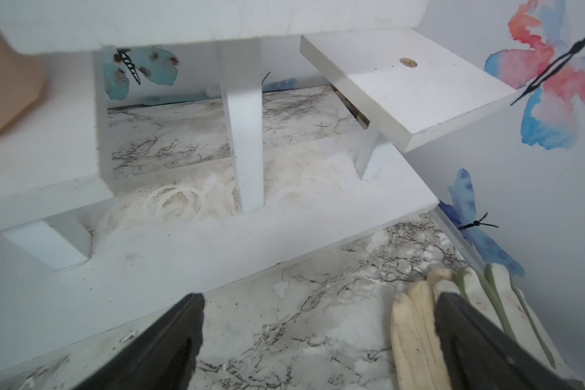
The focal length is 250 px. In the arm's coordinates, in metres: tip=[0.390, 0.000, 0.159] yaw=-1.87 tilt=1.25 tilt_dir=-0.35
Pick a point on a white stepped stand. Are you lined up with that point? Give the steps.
White stepped stand: pixel (228, 241)
Going straight down, the gripper lands at: (287, 374)
Error right in the picture: about -0.070 m
Error up in the picture: about 0.097 m
Picture right, in the arm's axes = (cos(yaw), sin(yaw)) = (cos(-1.87), sin(-1.87)) = (-0.295, -0.956)
Picture up, in the arm's axes = (-sin(yaw), cos(yaw)) = (0.956, -0.295)
Move = error right * picture right + error up * picture up = -0.070 * (-0.295, -0.956) + 0.097 * (0.956, -0.295) = (0.113, 0.038) m
Target = tip + move = (0.390, 0.000) + (0.113, 0.038) = (0.503, 0.038) m
Length of the move = sqrt(0.113^2 + 0.038^2) = 0.119 m
Lined up (within 0.02 m)? 0.119 >= 0.02, so no
